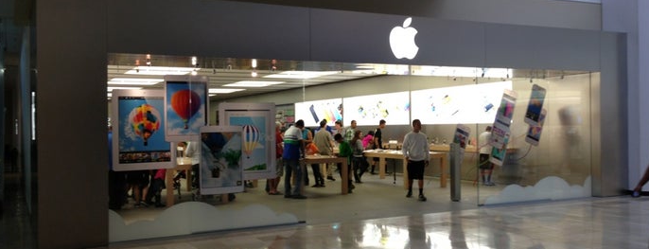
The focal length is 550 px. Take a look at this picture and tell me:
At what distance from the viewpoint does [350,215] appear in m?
8.68

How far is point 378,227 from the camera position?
7.65m

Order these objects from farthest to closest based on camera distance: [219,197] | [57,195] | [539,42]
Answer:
1. [539,42]
2. [219,197]
3. [57,195]

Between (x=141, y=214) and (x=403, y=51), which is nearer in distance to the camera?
(x=141, y=214)

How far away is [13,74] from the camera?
16.9 m

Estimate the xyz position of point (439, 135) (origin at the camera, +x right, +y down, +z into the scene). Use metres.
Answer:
(2.95, 0.29, 14.06)

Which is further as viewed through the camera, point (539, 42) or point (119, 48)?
point (539, 42)

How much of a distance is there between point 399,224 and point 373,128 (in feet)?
27.9

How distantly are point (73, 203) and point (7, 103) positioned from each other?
18317 mm

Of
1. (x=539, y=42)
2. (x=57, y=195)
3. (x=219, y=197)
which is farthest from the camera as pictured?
(x=539, y=42)

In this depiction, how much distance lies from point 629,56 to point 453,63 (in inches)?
162

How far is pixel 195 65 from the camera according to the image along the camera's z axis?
7380 millimetres

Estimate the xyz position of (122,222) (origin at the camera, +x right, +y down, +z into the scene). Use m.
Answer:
(-2.51, 1.21, 6.83)

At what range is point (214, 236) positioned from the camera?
7.18 m

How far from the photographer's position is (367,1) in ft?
30.4

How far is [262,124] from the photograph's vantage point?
308 inches

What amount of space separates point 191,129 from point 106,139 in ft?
3.59

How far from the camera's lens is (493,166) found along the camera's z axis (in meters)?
10.4

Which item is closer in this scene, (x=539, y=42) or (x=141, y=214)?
(x=141, y=214)

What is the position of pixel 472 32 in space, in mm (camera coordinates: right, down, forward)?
(2459, -1524, 9112)

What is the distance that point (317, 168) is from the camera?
11.8 metres

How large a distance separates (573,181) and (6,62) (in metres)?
14.6

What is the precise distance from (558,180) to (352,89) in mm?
7339
